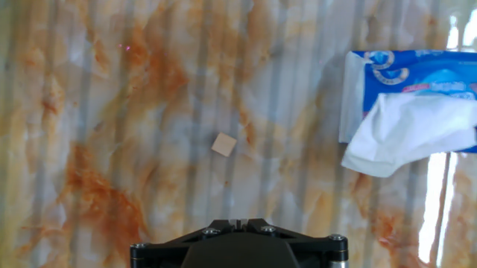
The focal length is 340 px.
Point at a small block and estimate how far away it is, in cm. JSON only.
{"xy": [224, 144], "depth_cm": 34.4}
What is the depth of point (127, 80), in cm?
35.8
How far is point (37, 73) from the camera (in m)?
0.36
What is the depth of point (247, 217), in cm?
36.7
